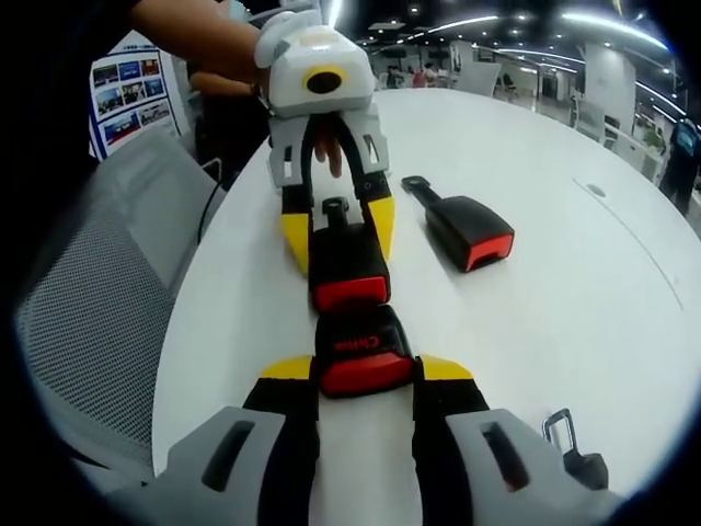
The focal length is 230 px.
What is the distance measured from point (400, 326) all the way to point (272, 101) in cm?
17.2

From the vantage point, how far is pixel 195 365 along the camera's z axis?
0.452ft

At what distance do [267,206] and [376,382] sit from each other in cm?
26.5

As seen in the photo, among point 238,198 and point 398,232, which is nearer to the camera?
point 398,232

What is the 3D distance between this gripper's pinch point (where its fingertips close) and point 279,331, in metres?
0.067

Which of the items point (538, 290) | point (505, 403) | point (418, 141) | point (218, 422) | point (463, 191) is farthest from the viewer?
point (418, 141)

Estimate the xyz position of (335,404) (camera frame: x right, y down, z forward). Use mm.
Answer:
(-12, 82, 114)

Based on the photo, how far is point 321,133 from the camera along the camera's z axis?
198 millimetres

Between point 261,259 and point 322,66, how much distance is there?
17.8cm

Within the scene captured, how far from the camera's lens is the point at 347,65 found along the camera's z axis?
110 millimetres

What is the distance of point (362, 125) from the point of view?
0.553 feet

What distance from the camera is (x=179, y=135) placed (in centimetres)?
144.6

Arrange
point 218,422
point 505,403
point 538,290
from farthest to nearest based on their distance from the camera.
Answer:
point 538,290 → point 505,403 → point 218,422

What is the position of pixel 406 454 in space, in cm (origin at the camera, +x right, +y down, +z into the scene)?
(2.6, 10.0, 8.8)

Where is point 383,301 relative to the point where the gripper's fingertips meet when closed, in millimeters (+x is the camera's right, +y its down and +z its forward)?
(12, -36, 18)

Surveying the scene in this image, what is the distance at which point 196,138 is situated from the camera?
4.782 ft

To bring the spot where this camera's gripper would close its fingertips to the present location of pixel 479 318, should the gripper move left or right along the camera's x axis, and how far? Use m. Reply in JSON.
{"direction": "right", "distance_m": 0.078}

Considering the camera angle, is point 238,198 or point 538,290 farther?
point 238,198

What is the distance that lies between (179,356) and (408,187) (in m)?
0.297

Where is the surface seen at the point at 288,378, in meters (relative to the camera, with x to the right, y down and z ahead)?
(-0.029, 0.049, 0.085)

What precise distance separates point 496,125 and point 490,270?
54.7 cm

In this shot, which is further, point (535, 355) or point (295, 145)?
point (295, 145)

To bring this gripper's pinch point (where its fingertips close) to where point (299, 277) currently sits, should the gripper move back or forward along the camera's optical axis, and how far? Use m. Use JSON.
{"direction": "forward", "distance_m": 0.064}

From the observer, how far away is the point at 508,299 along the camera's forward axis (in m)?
0.142

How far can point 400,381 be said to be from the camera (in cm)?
10.8

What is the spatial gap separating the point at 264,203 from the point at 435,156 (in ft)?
0.901

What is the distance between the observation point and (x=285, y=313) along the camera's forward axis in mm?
165
